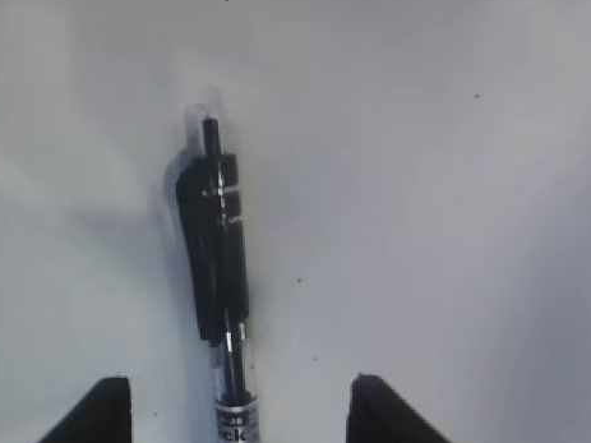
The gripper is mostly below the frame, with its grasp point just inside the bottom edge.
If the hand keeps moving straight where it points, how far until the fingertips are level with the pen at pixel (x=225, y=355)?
Approximately 1.7 in.

